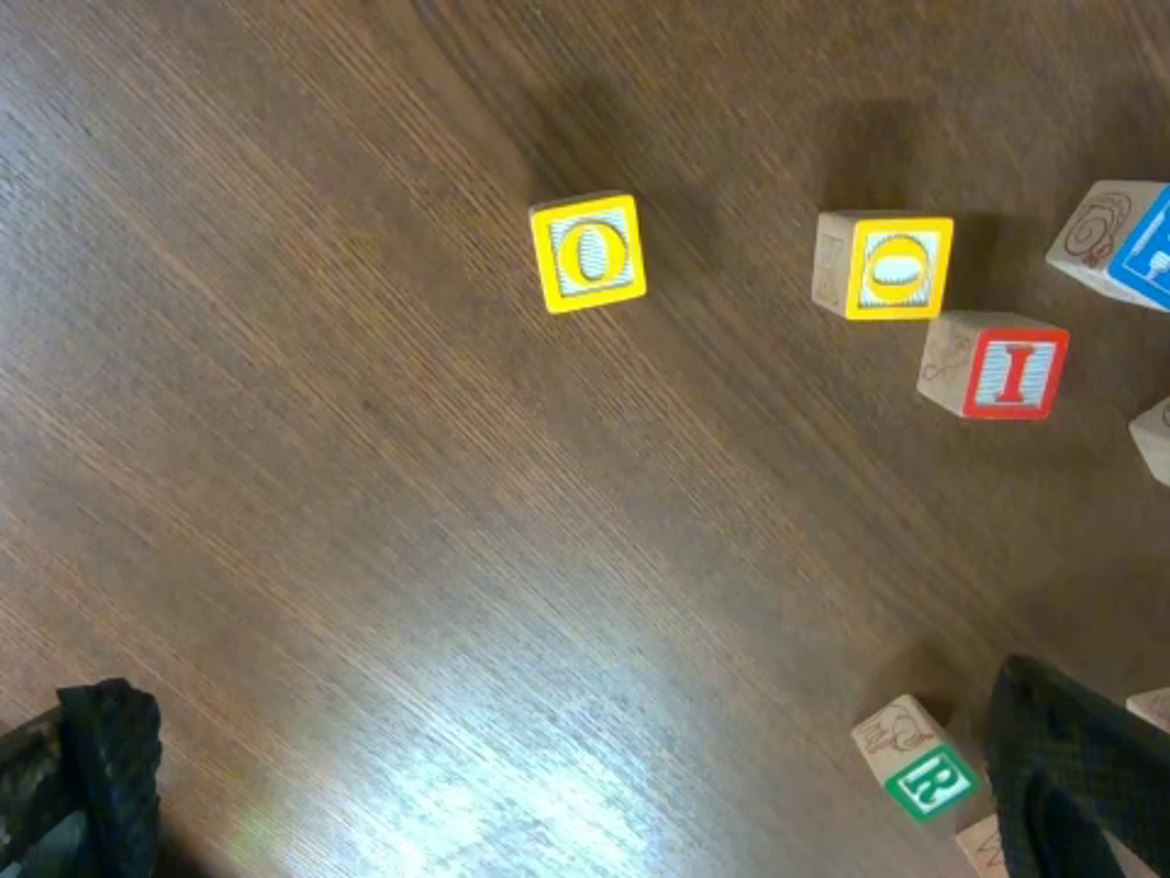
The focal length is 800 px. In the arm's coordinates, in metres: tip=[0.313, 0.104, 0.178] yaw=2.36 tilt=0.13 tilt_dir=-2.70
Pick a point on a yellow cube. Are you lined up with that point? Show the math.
Yellow cube: at (581, 228)
Spot straight below the gripper: (519, 360)
Offset right in the picture ≈ 0.017 m
Offset up in the picture ≈ 0.047 m
Picture right, in the arm's axes = (cos(yaw), sin(yaw)) = (cos(2.36), sin(2.36)) = (-0.710, 0.704)
Picture up, in the arm's axes = (-sin(yaw), cos(yaw)) = (-0.704, -0.710)
Move = offset right × picture right + offset up × picture up = 0.017 × (-0.710, 0.704) + 0.047 × (-0.704, -0.710) = (-0.045, -0.021) m
Goal = tip + move = (0.313, 0.104) + (-0.045, -0.021) = (0.268, 0.083) m
Distance to move = √((-0.045)² + (-0.021)²) = 0.050 m
Lined up (within 0.02 m)? 0.050 ≥ 0.02, so no
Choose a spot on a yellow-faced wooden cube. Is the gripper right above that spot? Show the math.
Yellow-faced wooden cube: at (883, 252)
Spot straight below the gripper: (519, 360)
Offset right in the picture ≈ 0.108 m
Offset up in the picture ≈ 0.041 m
Picture right, in the arm's axes = (cos(yaw), sin(yaw)) = (cos(2.36), sin(2.36)) = (-0.710, 0.704)
Picture up, in the arm's axes = (-sin(yaw), cos(yaw)) = (-0.704, -0.710)
Move = offset right × picture right + offset up × picture up = 0.108 × (-0.710, 0.704) + 0.041 × (-0.704, -0.710) = (-0.106, 0.047) m
Goal = tip + move = (0.313, 0.104) + (-0.106, 0.047) = (0.207, 0.151) m
Distance to move = √((-0.106)² + 0.047²) = 0.116 m
Lined up (within 0.02 m)? 0.116 ≥ 0.02, so no
